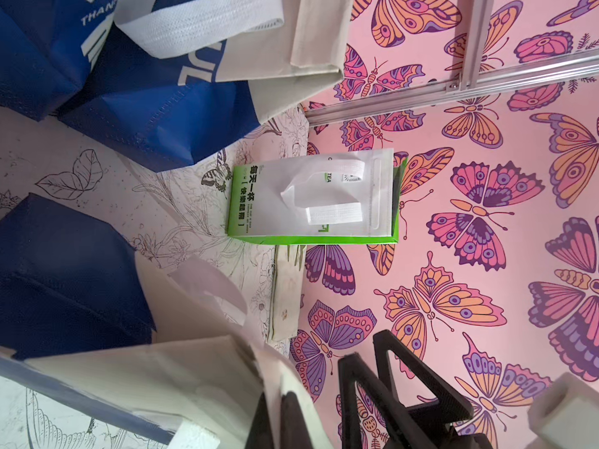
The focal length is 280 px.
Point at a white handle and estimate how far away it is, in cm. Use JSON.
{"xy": [180, 28], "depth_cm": 19.2}
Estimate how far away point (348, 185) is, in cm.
40.8
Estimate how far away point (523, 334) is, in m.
0.556
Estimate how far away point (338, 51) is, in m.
0.176
